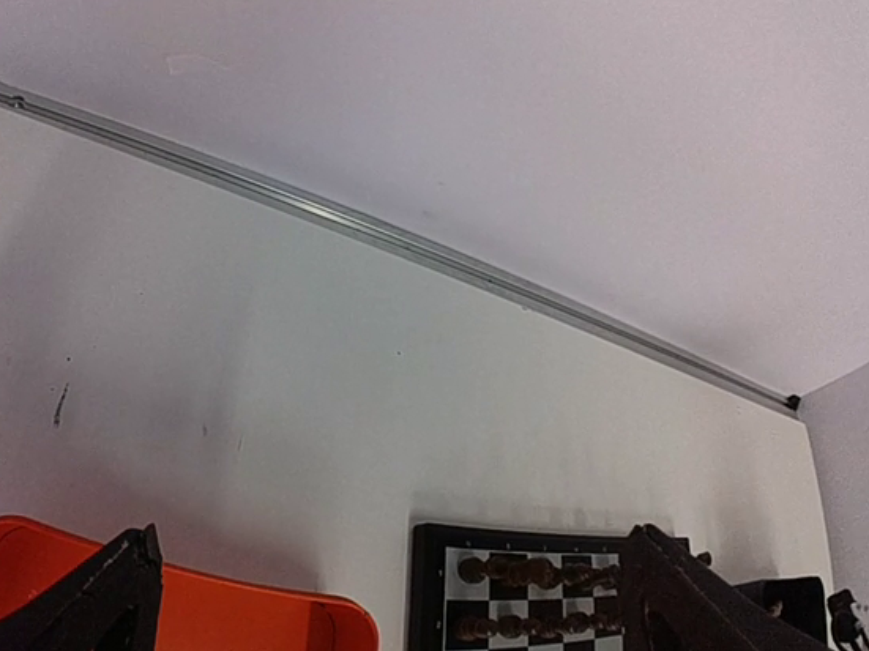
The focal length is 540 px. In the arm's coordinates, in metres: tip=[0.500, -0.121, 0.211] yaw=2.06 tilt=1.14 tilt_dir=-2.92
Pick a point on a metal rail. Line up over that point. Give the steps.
Metal rail: at (374, 230)
Where the gripper would land: (198, 594)
Error right in the image ≈ 0.096 m
Error up in the image ≈ 0.287 m
Image right, in the arm's axes = (cos(yaw), sin(yaw)) = (cos(2.06), sin(2.06)) = (-0.470, 0.883)
Image up, in the arm's axes = (-sin(yaw), cos(yaw)) = (-0.883, -0.470)
Move = error right × image right + error up × image up = 0.096 × (-0.470, 0.883) + 0.287 × (-0.883, -0.470) = (-0.299, -0.050) m
New position = tip + move = (0.500, -0.121) + (-0.299, -0.050) = (0.201, -0.171) m
Length of the move = √((-0.299)² + (-0.050)²) = 0.303 m
Lined up before moving (within 0.02 m)? 0.303 ≥ 0.02, so no
